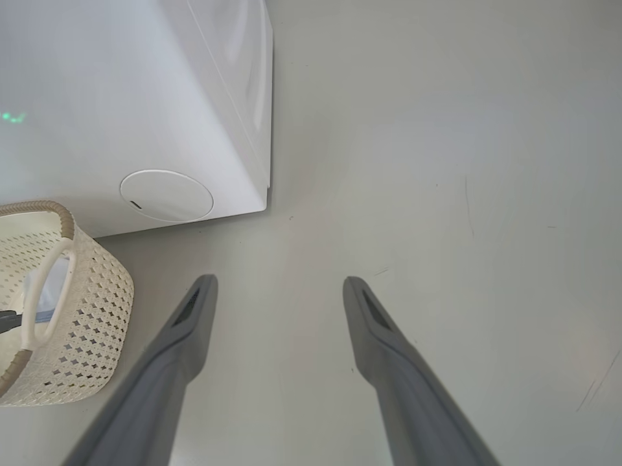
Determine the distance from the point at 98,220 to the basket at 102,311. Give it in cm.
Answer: 13.8 cm
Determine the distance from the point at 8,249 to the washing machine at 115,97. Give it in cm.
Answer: 34.0 cm
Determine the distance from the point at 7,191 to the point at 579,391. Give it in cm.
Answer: 61.4 cm
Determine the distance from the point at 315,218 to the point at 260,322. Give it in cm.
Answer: 14.5 cm
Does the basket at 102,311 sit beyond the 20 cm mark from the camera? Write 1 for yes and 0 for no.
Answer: 1
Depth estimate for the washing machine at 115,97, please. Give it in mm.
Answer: 237 mm
